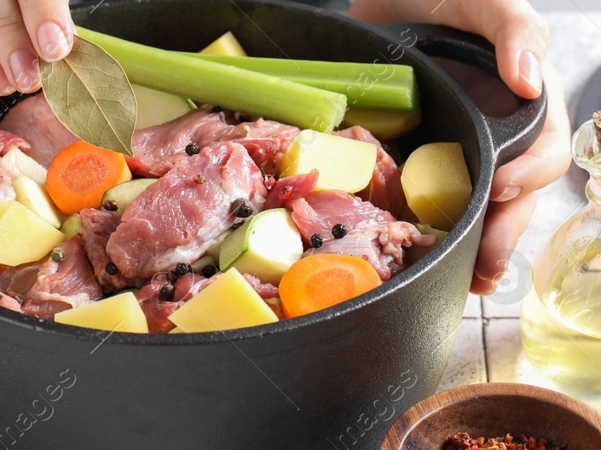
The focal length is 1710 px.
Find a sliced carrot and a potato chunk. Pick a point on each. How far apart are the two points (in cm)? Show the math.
Sliced carrot: pixel (324, 282), depth ≈ 62.2 cm
Potato chunk: pixel (224, 307), depth ≈ 59.8 cm
Gap in the image plane ≈ 3.5 cm
Depth gap = 62.2 − 59.8 = 2.4 cm
Total distance = √(gap in the image plane² + depth gap²) = √(3.5² + 2.4²) = 4.2 cm
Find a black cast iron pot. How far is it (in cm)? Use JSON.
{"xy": [167, 382], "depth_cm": 56.2}
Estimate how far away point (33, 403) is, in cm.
58.0
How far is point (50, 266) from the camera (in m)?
0.645
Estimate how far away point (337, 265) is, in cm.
62.5
